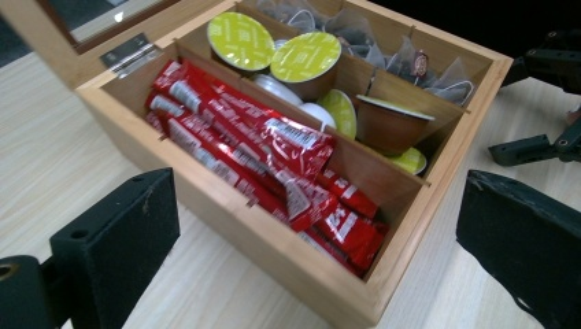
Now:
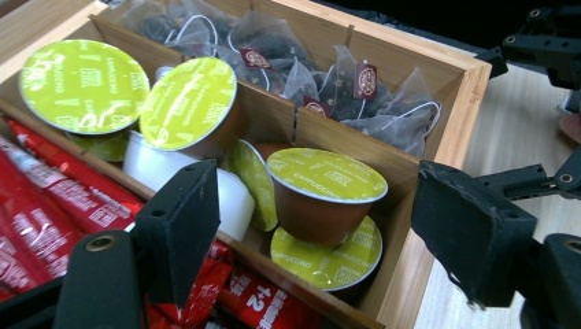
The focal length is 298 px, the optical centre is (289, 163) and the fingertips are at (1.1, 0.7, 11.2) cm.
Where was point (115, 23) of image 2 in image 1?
[252, 8]
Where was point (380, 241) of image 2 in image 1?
[424, 161]
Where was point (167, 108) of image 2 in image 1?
[292, 59]
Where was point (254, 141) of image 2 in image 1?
[342, 90]
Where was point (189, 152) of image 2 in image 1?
[296, 91]
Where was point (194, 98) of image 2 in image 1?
[311, 53]
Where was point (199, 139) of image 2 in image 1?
[315, 76]
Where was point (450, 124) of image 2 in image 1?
[480, 89]
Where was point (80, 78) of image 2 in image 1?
[238, 35]
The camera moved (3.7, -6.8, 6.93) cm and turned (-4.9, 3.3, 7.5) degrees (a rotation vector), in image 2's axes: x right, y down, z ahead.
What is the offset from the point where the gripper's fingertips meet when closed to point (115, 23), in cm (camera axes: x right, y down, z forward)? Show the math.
In image 1: (252, 8)
Lens distortion: small
Corrected for the turn = (252, 8) rotated by (4.9, -3.3, -7.5) degrees = (209, -20)
Disparity in x = 209 - 115 = 94 px
Pixels from centre = 209 - 289 = -80 px
Depth = (focal length * move right - pixels from centre * move ahead) / disparity = (298 * 3.7 - (-80) * 6.93) / 94 = (1102.6 - (-554.4)) / 94 = 1657 / 94 = 17.6 cm
Right of the camera ≈ -10.4 cm
Down from the camera ≈ -8.4 cm
From the fingertips = (right, down, depth) - fingertips = (-10.4, -8.4, 17.6) - (1.1, 0.7, 11.2) = (-11.5, -9.1, 6.4) cm
Between the fingers? no
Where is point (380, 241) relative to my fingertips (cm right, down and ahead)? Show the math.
In image 1: (424, 161)
Lens distortion: small
Corrected for the turn = (424, 161) rotated by (4.9, -3.3, -7.5) degrees = (402, 120)
Disparity in y = 120 - 241 = -121 px
Pixels from centre = 120 - 163 = -43 px
Depth = (focal length * move down - pixels from centre * move ahead) / disparity = (298 * (-6.8) - (-43) * 6.93) / (-121) = (-2026.4 - (-297.99)) / (-121) = -1728.41 / (-121) = 14.3 cm
Right of the camera = (x - centre x) * depth / focal length = (380 - 289) * 14.3 / 298 = 4.4 cm
Down from the camera = (y - centre y) * depth / focal length = (241 - 163) * 14.3 / 298 = 3.7 cm
From the fingertips = (right, down, depth) - fingertips = (4.4, 3.7, 14.3) - (1.1, 0.7, 11.2) = (3.3, 3.0, 3.1) cm
Between the fingers? no
